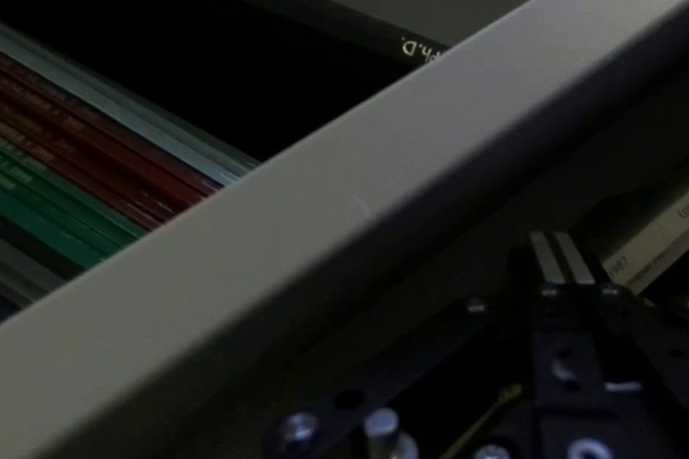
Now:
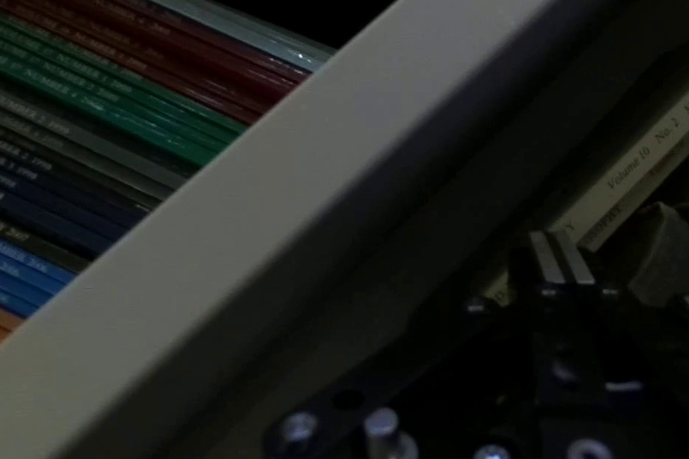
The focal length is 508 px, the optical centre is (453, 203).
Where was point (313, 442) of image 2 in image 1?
on the gripper
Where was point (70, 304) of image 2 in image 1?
out of view
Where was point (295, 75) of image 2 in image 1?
[207, 187]
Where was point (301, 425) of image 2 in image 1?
on the gripper
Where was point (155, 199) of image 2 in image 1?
[27, 299]
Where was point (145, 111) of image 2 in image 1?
[40, 202]
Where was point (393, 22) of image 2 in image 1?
[232, 201]
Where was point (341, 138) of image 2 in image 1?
[141, 328]
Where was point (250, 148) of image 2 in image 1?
[26, 330]
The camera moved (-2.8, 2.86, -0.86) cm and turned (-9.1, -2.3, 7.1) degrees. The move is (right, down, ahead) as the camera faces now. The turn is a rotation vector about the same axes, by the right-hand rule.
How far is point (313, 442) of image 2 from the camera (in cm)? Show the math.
Same point in image 1: it moves with the camera, so can't triangulate
Estimated depth ~ 8.2 cm
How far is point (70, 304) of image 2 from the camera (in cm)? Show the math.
Same point in image 1: out of view, so can't triangulate
Estimated depth ~ 9.9 cm
